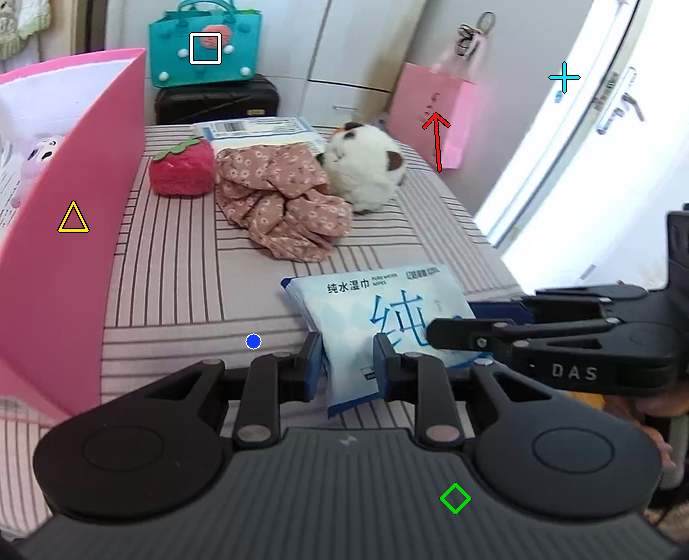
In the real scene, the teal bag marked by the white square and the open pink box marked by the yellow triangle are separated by 29.2 in, point to point.
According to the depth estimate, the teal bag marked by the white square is 23.5 in from the camera.
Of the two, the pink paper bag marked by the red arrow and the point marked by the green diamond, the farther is the pink paper bag marked by the red arrow.
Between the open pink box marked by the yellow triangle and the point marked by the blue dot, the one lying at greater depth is the point marked by the blue dot.
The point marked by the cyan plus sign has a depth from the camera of 19.2 in.
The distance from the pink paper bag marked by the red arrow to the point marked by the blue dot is 32.3 in.
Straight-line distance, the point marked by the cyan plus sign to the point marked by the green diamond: 30.9 in.
